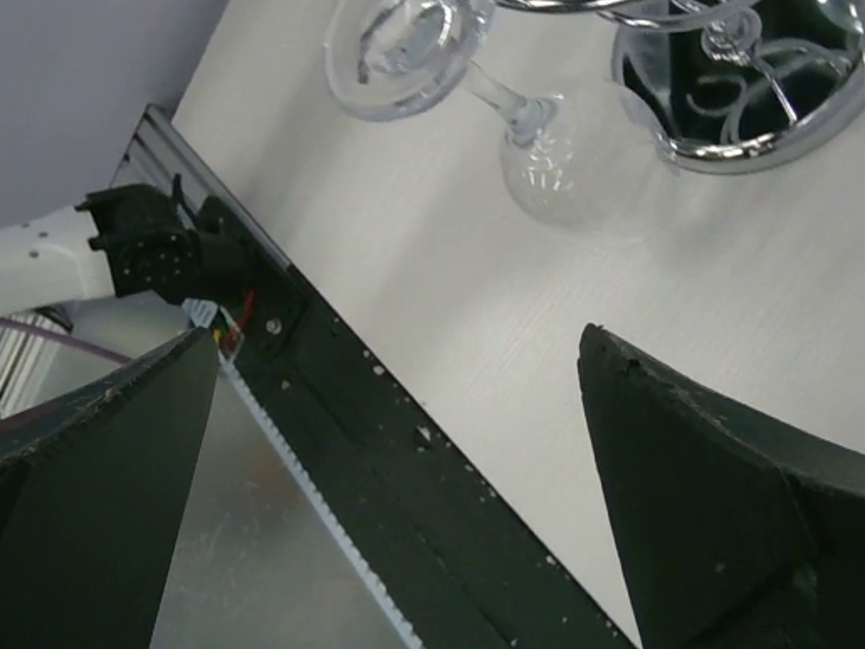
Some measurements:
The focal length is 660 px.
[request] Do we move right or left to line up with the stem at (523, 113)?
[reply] Right, as far as I can tell.
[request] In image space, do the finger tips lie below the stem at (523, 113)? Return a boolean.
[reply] True.
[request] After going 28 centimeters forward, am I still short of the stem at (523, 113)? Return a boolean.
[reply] false
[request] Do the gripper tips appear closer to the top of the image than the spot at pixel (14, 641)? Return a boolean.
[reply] True.
